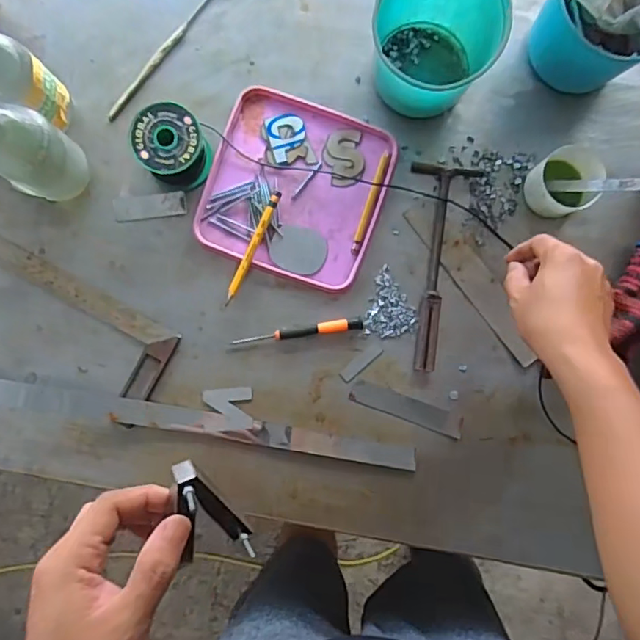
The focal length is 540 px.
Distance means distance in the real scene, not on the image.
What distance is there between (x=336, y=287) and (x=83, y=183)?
28.9 cm

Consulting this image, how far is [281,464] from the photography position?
1.929ft

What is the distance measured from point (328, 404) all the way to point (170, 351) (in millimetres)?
180

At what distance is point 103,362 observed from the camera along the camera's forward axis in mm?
582

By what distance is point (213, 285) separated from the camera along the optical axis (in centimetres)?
59.1

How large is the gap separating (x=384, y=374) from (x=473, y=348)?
10.2 cm

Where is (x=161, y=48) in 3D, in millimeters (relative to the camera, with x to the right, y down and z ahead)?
(-174, -298, 593)

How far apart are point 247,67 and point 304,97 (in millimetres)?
70

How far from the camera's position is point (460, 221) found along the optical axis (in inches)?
23.58

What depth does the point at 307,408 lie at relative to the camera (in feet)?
1.933

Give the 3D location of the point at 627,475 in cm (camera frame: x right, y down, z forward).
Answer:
(20.7, 10.4, 36.3)

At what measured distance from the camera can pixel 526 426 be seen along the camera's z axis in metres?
0.592

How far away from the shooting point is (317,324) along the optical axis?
1.935ft

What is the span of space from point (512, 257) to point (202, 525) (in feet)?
3.665

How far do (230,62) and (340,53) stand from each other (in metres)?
0.122

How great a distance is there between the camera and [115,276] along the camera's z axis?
1.921 ft

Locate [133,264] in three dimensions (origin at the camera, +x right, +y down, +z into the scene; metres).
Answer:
(-0.204, -0.060, 0.589)

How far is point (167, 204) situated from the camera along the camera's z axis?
1.940 feet
